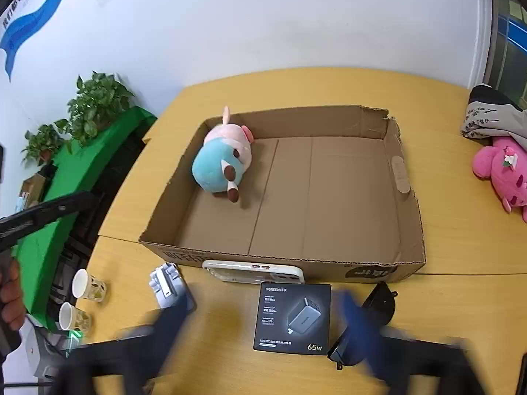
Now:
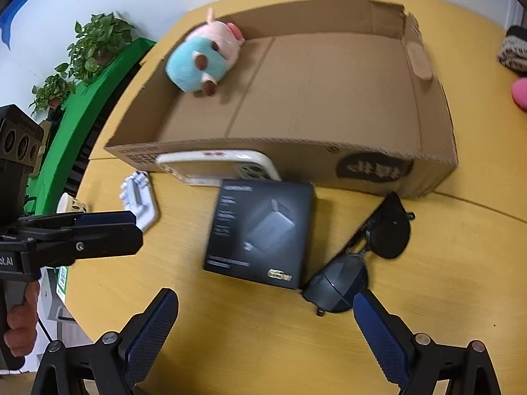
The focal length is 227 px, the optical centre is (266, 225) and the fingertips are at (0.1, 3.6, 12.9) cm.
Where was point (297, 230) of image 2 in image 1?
[323, 317]
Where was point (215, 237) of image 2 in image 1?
[262, 326]
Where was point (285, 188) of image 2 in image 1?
[311, 289]
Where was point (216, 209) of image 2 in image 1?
[261, 306]
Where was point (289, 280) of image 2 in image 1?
[320, 349]
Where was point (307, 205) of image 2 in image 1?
[328, 299]
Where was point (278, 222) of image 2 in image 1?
[310, 313]
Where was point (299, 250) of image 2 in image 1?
[326, 330]
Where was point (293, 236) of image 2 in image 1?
[321, 321]
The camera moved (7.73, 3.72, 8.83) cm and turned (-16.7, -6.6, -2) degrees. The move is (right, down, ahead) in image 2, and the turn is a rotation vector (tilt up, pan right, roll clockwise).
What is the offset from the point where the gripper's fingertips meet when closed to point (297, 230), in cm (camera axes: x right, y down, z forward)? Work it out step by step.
In image 1: (323, 317)
Lens distortion: too large to triangulate
Estimated depth ≈ 19.8 cm
Right of the camera = (x − centre x) × depth ÷ focal length = (297 − 266) × 19.8 ÷ 227 = 2.7 cm
Down from the camera = (y − centre y) × depth ÷ focal length = (230 − 225) × 19.8 ÷ 227 = 0.4 cm
From the fingertips = (right, down, depth) − fingertips = (2.7, 0.4, 19.8) − (0.1, 3.6, 12.9) = (2.6, -3.2, 6.9) cm
Between the fingers? no
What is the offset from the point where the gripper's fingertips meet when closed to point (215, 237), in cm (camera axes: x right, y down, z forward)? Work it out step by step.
In image 1: (262, 326)
Lens distortion: small
Corrected for the turn = (262, 326) rotated by (16.7, 6.6, 2) degrees = (286, 254)
Parallax in x = 286 − 215 = 71 px
Pixels from centre = 286 − 266 = 20 px
Depth = (focal length × move right − pixels from centre × move ahead) ÷ parallax = (227 × 7.73 − 20 × 8.83) ÷ 71 = (1754.71 − 176.6) ÷ 71 = 1578.11 ÷ 71 = 22.2 cm
Right of the camera = (x − centre x) × depth ÷ focal length = (215 − 266) × 22.2 ÷ 227 = -5.0 cm
Down from the camera = (y − centre y) × depth ÷ focal length = (237 − 225) × 22.2 ÷ 227 = 1.2 cm
From the fingertips = (right, down, depth) − fingertips = (-5.0, 1.2, 22.2) − (0.1, 3.6, 12.9) = (-5.1, -2.4, 9.3) cm
Between the fingers? no
